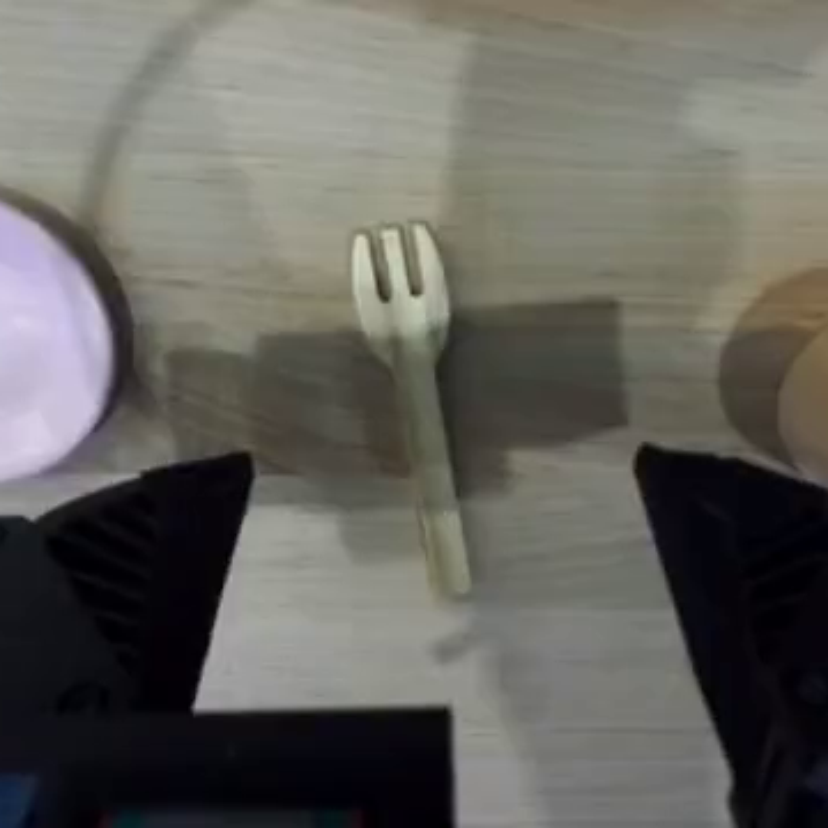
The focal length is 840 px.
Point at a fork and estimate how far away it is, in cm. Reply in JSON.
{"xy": [415, 394], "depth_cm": 24.0}
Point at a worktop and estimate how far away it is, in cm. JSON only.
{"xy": [612, 93], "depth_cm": 21.9}
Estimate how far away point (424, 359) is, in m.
0.237
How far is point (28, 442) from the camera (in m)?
0.232
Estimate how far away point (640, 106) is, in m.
0.221
